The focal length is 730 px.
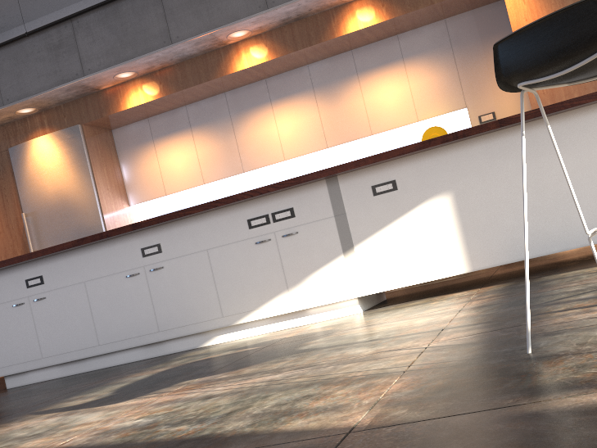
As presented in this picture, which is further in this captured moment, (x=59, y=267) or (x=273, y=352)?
(x=59, y=267)

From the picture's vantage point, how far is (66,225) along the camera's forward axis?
7.87m

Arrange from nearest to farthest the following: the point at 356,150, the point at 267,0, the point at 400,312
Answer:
the point at 400,312 → the point at 267,0 → the point at 356,150

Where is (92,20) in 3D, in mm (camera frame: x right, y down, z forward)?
(-2015, -1979, 7230)

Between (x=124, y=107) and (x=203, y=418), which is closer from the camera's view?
(x=203, y=418)

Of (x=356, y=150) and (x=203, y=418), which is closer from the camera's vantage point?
(x=203, y=418)

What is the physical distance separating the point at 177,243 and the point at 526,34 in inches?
143

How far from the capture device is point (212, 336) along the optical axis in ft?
16.8

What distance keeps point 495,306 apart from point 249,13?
437 centimetres

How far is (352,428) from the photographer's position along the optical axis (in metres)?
1.54

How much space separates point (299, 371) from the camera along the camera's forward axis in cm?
264

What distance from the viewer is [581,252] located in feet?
18.0

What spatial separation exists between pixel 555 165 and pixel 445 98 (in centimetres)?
297

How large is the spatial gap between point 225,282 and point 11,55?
409 cm

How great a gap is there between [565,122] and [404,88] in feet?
10.3

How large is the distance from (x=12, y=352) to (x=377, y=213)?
3065 millimetres

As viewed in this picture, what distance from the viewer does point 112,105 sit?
7739 mm

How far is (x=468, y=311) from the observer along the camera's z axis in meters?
3.27

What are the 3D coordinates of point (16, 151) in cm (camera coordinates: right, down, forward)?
(-309, -79, 809)

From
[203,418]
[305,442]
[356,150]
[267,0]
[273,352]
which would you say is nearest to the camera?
[305,442]

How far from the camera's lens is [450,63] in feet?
23.4

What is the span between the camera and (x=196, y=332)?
510 cm

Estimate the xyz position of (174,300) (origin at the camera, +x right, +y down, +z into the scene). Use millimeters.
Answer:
(-882, 542, 5155)
